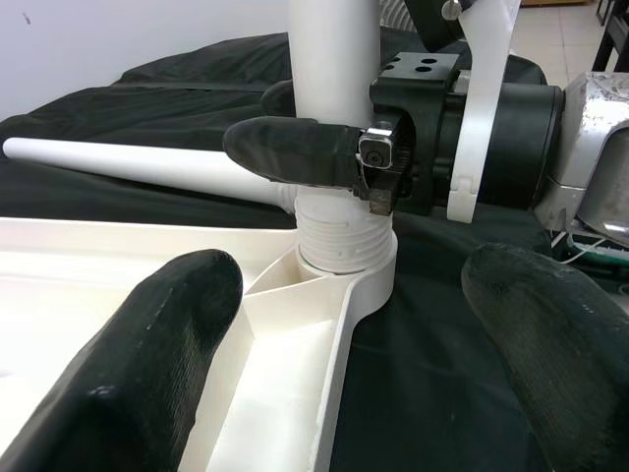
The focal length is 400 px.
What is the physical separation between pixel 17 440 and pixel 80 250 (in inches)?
11.13

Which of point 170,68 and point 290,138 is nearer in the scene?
point 290,138

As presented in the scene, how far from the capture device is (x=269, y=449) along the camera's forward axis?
0.179 meters

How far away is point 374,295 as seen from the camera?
0.228m

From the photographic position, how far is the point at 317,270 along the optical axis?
22.5 cm

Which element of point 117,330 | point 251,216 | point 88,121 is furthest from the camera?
point 88,121

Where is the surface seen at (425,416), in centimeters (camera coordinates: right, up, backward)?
(5.0, -8.5, -18.8)

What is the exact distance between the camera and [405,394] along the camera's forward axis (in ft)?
0.651

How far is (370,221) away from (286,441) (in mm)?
110

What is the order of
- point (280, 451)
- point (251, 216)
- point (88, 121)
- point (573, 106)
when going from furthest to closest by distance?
point (88, 121)
point (251, 216)
point (280, 451)
point (573, 106)

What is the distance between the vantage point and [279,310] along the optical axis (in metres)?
0.219

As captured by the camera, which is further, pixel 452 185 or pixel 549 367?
pixel 452 185

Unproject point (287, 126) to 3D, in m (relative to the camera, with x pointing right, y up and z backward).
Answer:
(-0.012, 0.043, -0.155)

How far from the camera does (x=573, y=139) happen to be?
0.403ft

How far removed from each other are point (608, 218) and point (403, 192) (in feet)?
0.228

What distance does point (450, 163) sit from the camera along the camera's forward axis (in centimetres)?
14.0

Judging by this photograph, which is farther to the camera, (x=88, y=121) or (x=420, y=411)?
(x=88, y=121)

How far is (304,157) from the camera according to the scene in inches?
6.02

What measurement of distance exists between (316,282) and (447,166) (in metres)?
0.102

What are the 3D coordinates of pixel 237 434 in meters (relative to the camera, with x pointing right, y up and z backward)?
(-0.039, -0.094, -0.188)

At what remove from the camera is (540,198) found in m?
0.142

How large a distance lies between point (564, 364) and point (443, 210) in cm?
9.9

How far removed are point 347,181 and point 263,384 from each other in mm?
117
